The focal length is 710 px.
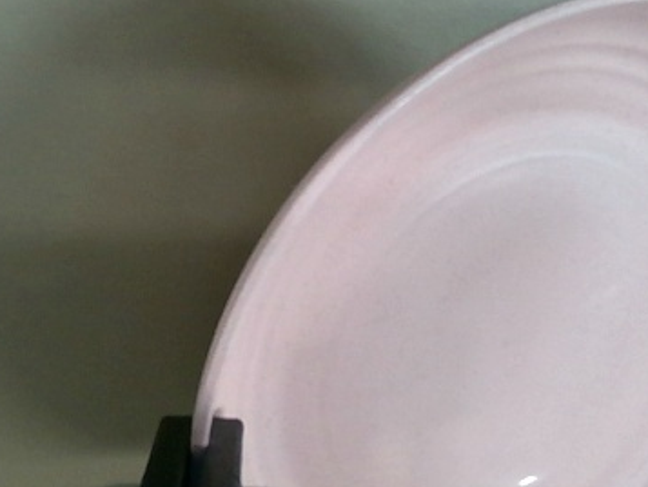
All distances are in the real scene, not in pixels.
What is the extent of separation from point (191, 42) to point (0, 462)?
0.618 ft

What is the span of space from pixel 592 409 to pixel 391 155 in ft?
0.350

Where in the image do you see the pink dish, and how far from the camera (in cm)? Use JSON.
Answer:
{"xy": [527, 320], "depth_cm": 18.7}

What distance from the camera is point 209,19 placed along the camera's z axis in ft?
0.785

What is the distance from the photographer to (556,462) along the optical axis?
0.688 feet

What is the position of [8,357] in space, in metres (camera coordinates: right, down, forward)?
(-0.123, 0.045, 0.264)

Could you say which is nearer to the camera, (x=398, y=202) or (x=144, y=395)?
(x=398, y=202)

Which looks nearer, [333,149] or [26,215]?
[333,149]

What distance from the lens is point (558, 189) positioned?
17.3 centimetres

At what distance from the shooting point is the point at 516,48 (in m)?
0.145

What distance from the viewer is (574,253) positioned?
18.4 cm

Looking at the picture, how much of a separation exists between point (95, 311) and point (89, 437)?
6.1cm

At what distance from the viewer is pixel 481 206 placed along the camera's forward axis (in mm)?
168

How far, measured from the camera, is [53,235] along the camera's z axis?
0.251 meters

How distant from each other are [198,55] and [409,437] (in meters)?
0.144

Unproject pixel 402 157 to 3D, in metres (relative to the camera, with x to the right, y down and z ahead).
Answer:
(0.016, -0.018, 0.149)

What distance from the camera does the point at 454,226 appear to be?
16.7 cm

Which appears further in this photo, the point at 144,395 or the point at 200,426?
the point at 144,395
